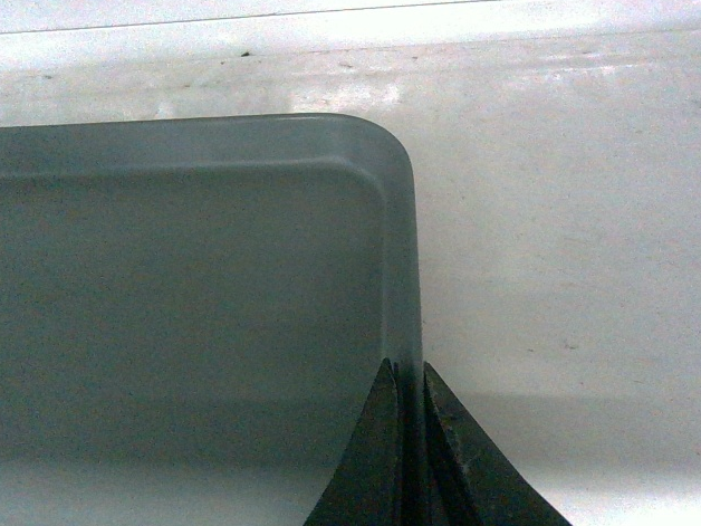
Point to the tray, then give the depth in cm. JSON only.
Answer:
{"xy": [197, 311], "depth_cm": 12.8}

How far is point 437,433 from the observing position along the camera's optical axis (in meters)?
0.075

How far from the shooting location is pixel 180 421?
0.108 metres

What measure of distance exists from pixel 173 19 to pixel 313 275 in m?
0.181

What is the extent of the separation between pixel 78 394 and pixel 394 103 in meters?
0.161

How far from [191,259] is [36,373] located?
51mm

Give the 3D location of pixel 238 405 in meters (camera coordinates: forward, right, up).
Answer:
(0.109, -0.027, -0.035)

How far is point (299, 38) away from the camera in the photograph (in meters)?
0.232

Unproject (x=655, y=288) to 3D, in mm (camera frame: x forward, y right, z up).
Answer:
(129, 90, -8)

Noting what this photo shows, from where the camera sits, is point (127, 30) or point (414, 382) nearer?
point (414, 382)

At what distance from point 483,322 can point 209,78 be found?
0.188 meters

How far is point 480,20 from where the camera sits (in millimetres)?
222

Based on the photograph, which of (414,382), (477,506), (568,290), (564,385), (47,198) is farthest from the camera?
(47,198)

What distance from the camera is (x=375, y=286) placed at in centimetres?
12.9

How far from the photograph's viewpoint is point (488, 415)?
10.8 centimetres

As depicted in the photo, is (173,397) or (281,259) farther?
(281,259)

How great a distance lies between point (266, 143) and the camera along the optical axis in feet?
0.545

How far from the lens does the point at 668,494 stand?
0.307 ft
